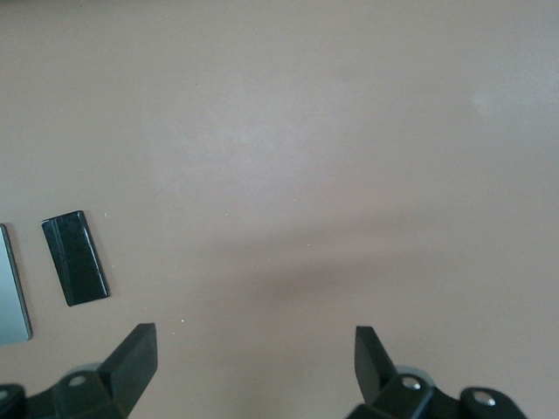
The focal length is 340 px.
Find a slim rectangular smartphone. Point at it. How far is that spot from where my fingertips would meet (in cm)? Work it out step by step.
Where the fingertips would meet: pixel (259, 333), depth ≈ 16.4 cm
Slim rectangular smartphone: pixel (66, 231), depth ≈ 57.5 cm
Forward = object depth - fingertip depth = 57.5 - 16.4 = 41.1 cm
Right of the fingertips ≈ -35.8 cm
Down from the fingertips ≈ -2.4 cm
Straight-line distance = √(forward² + right² + down²) = √(41.1² + (-35.8)² + (-2.4)²) = 54.6 cm
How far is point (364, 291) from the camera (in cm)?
58.9
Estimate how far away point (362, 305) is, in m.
0.591
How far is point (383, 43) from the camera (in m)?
0.548
